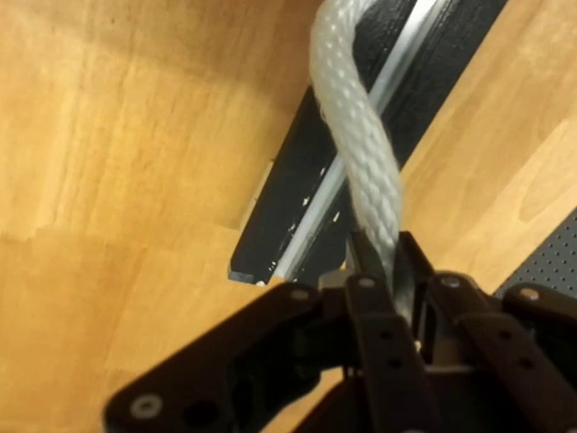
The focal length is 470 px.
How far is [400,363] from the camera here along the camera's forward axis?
88 mm

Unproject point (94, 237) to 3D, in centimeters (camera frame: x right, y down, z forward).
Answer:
(-14.0, 1.6, 34.4)

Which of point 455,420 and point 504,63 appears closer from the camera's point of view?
point 455,420

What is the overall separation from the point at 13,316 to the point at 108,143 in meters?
0.18

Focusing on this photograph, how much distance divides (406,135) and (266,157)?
10.2 cm

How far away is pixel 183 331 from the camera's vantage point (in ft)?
1.36

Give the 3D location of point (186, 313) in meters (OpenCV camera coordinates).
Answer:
(-0.086, 0.082, 0.400)

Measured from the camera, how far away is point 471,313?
0.351 ft

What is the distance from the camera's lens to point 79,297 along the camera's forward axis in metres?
0.38

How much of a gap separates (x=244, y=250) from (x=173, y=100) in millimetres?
101

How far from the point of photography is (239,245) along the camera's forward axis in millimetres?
297

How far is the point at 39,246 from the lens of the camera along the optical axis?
0.34 m

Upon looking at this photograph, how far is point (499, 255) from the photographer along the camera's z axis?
401 mm

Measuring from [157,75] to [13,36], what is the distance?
0.251ft

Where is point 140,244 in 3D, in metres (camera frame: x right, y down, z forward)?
(-0.110, 0.021, 0.351)

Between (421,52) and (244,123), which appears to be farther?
(244,123)

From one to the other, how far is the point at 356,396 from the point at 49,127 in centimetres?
27.2

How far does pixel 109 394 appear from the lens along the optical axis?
0.46 meters

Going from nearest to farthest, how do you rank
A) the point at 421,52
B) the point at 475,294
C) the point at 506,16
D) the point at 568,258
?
the point at 475,294
the point at 421,52
the point at 506,16
the point at 568,258

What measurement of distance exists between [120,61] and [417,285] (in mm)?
219

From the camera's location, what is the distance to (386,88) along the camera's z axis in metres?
0.24

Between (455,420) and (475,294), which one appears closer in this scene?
(455,420)

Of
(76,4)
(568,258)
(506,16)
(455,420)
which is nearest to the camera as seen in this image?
(455,420)
